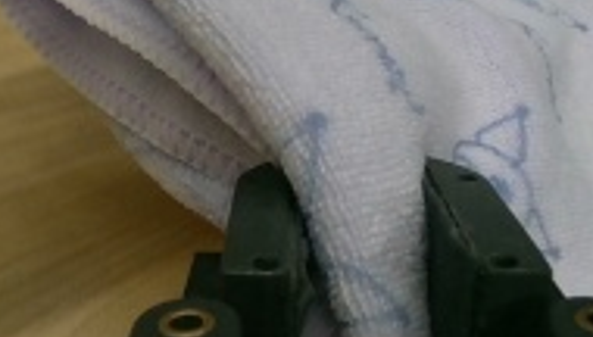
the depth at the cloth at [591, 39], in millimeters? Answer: I'd estimate 167 mm.
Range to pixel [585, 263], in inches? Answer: 4.6 in or so.
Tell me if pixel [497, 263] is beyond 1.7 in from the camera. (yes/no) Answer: Yes.
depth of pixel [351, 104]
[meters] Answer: Maybe 0.094 m.
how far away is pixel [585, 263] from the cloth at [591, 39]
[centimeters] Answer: approx 7.3 cm
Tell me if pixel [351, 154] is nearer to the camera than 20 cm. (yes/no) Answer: Yes.
